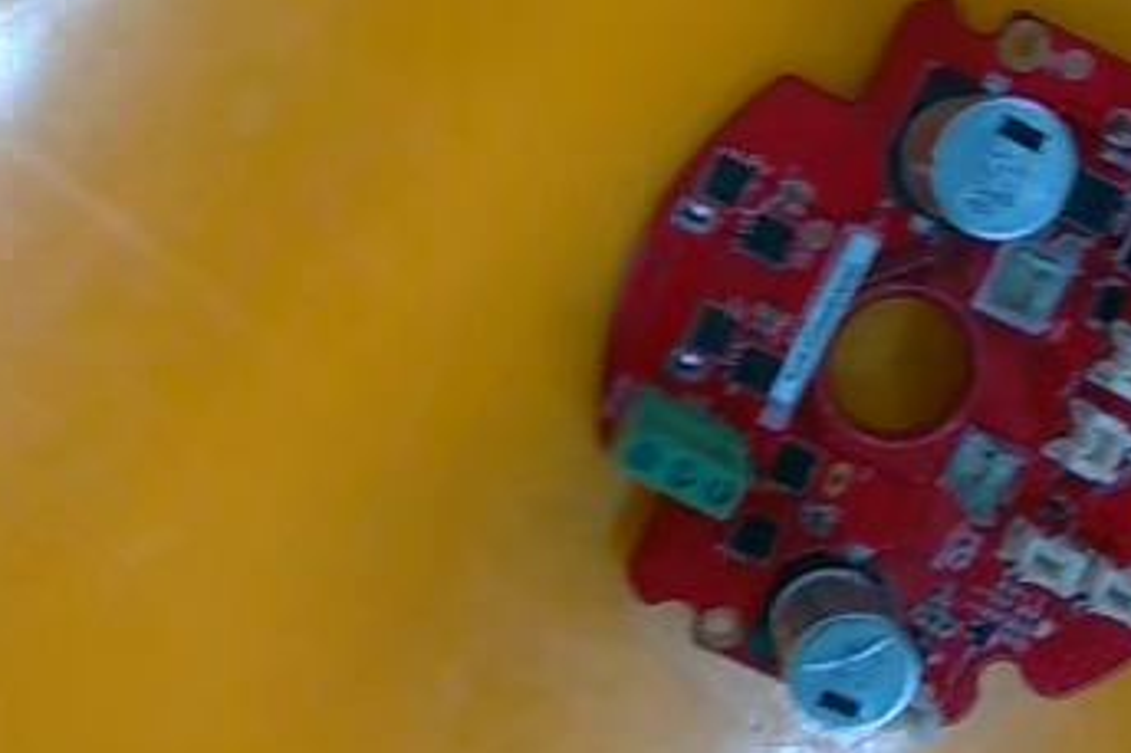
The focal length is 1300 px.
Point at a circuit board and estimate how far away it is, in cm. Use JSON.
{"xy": [1119, 412], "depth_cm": 16.4}
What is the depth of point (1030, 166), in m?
0.14
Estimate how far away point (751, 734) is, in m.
0.19
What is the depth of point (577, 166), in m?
0.16
